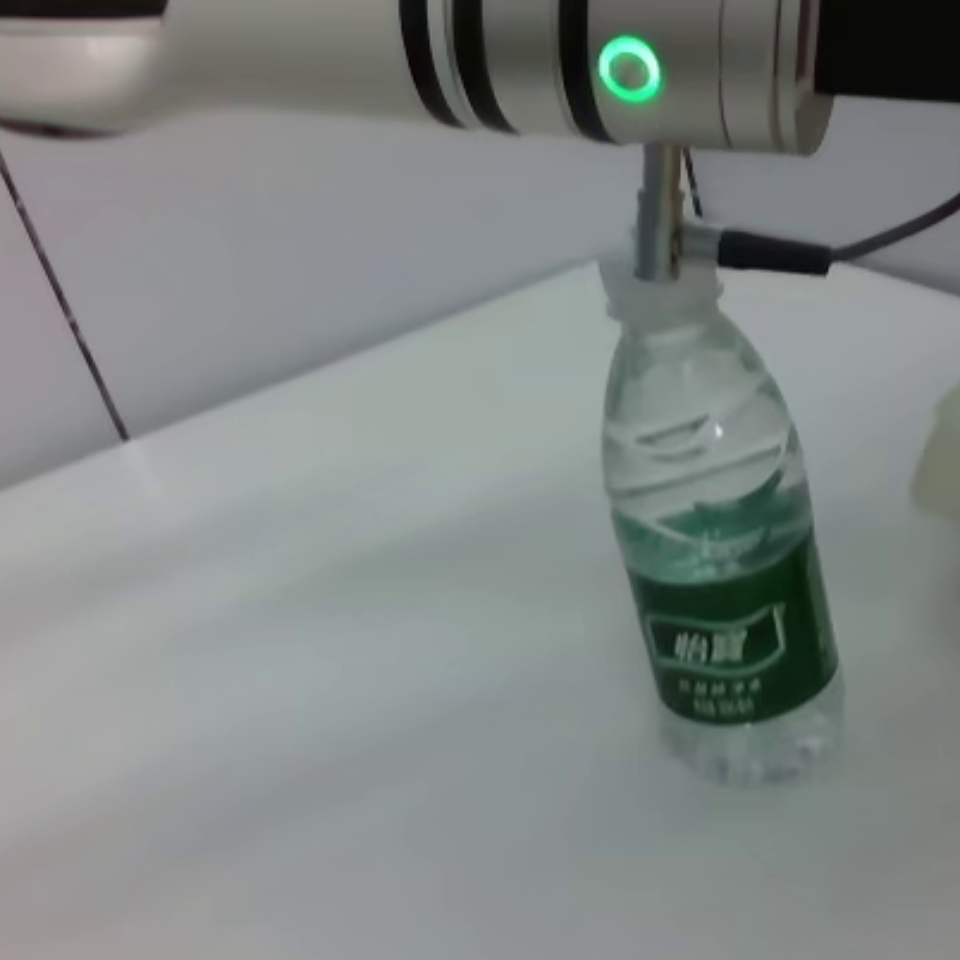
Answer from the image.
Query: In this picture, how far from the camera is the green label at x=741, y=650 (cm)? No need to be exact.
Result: 43cm.
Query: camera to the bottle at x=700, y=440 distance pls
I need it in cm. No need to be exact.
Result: 41cm.
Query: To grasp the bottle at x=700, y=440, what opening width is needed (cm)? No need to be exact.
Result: 6cm.
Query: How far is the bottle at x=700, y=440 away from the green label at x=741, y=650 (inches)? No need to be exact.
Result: 3in.
